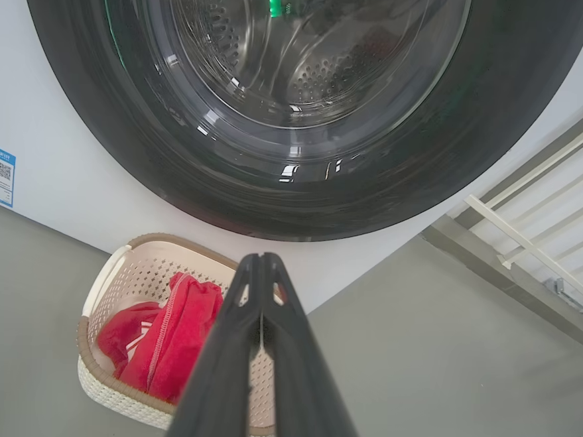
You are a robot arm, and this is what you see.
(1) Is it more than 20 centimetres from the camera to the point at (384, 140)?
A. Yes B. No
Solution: A
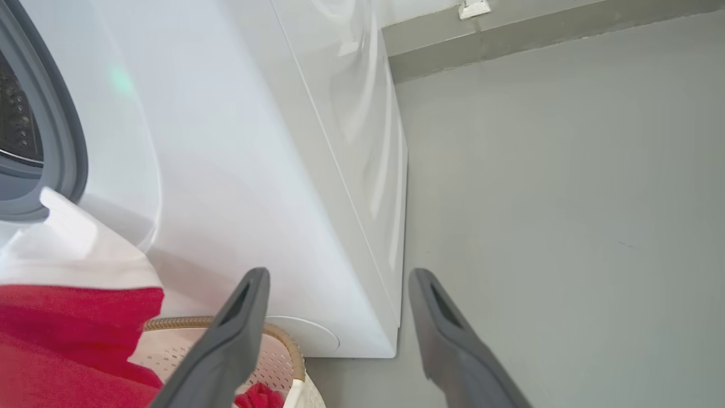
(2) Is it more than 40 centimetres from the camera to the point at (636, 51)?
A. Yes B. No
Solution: A
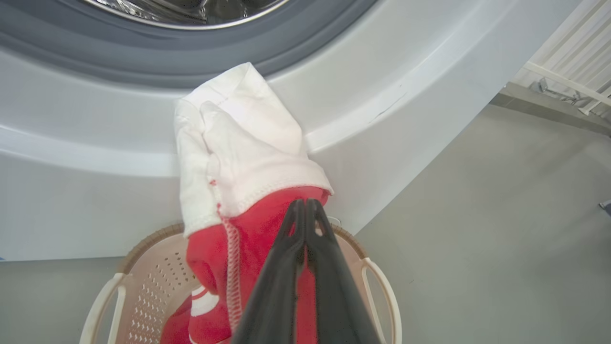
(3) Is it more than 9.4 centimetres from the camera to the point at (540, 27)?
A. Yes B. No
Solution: A
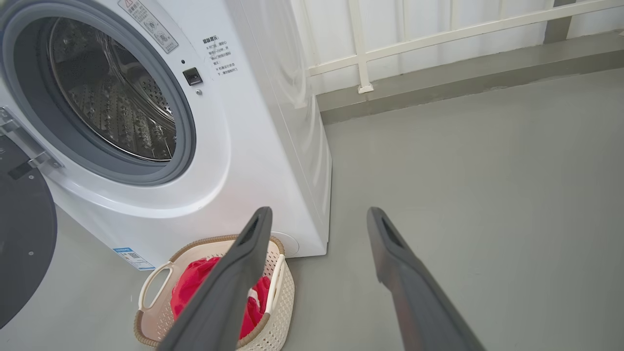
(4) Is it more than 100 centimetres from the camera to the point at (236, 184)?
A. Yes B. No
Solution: B
